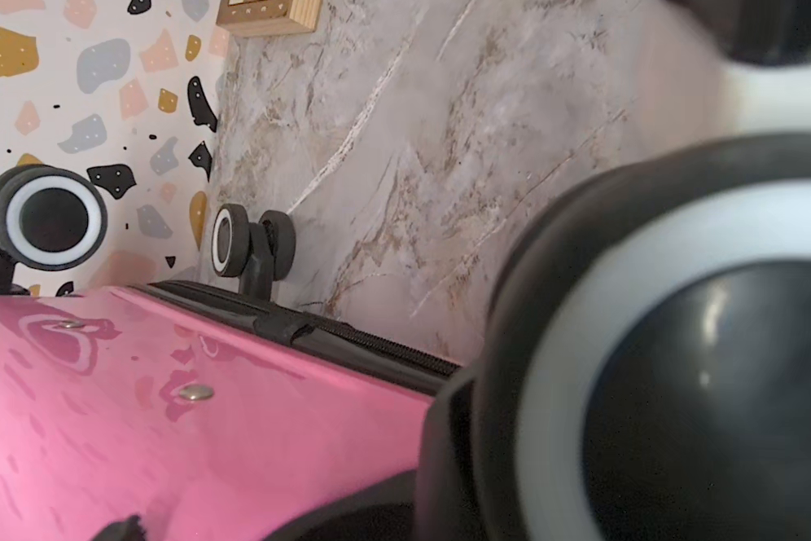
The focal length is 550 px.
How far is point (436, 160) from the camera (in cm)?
34.7
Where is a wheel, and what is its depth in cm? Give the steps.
Location: (49, 211)
Edge pixels: (48, 166), (48, 270)
Span in pixels = 270 - 166 = 104 px
Actual span ~ 5.1 cm
Distance = focal length * actual span / span in pixels = 550 * 5.1 / 104 = 27.0 cm
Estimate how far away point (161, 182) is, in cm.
56.0
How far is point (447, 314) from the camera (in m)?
0.326
